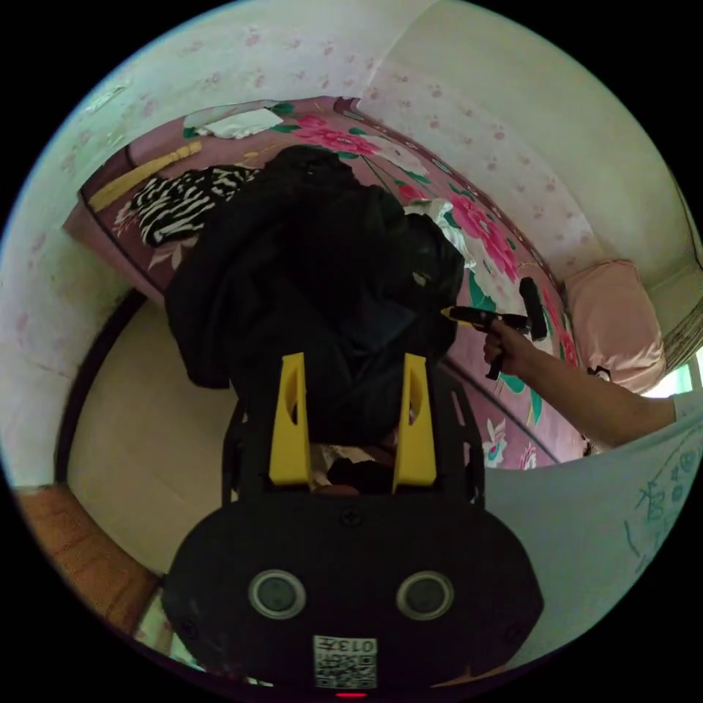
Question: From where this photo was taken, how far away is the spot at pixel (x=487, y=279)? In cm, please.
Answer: Roughly 67.4 centimeters.

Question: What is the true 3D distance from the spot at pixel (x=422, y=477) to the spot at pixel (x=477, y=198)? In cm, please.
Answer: Roughly 180.5 centimeters.

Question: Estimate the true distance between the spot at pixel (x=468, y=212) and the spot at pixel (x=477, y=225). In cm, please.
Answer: Roughly 10.5 centimeters.

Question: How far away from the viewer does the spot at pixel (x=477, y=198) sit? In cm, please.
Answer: Roughly 107.4 centimeters.

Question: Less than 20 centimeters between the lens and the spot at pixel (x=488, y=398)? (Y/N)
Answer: N.

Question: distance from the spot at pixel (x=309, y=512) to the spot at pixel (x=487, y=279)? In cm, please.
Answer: Roughly 89.7 centimeters.

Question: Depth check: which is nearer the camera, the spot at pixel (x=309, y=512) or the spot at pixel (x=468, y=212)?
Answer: The spot at pixel (x=309, y=512).

